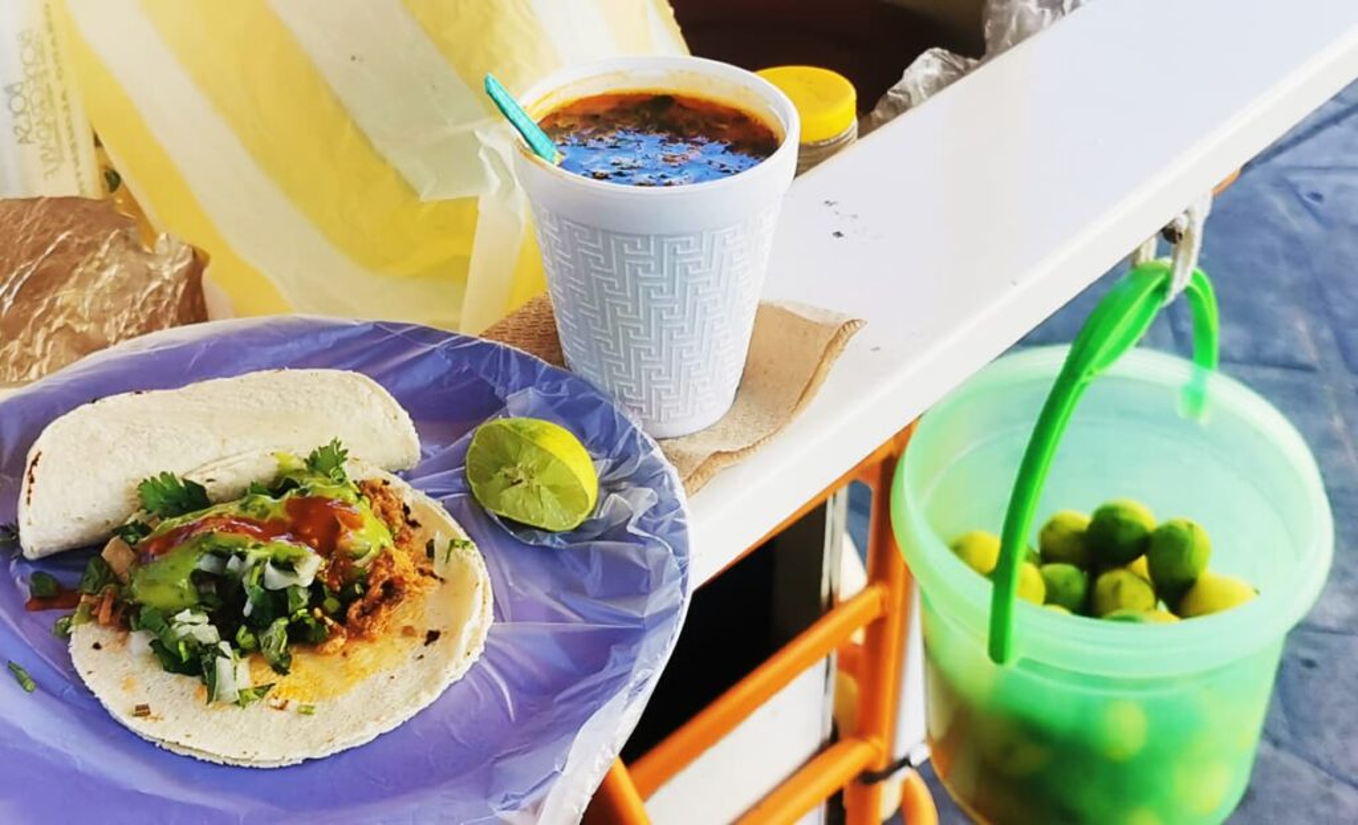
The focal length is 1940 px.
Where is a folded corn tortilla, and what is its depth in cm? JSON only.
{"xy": [316, 677], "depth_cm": 55.9}
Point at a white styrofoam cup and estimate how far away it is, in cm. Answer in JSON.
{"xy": [659, 251], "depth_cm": 58.5}
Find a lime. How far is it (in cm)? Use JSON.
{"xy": [532, 474], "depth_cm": 58.9}
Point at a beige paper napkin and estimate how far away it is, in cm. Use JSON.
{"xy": [759, 391], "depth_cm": 65.4}
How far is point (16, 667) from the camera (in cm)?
55.4
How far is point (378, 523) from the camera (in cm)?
58.5
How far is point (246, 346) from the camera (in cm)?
64.9
